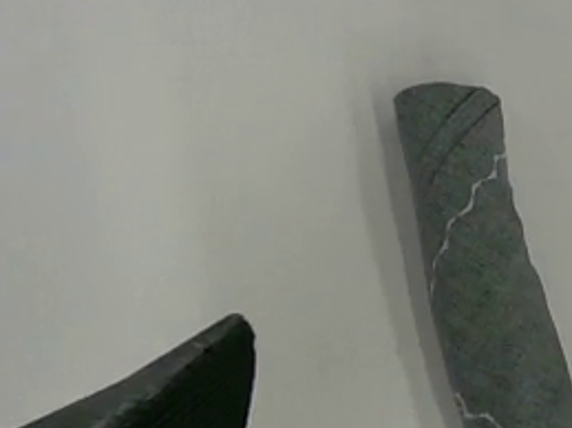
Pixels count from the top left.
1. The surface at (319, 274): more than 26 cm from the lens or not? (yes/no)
Yes.
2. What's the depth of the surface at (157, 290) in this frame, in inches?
16.4 in.
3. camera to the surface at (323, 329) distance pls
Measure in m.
0.421 m.
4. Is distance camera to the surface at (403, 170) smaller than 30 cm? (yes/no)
No.
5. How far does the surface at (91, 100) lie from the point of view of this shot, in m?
0.438 m.
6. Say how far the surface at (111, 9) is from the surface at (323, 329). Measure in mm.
190 mm.
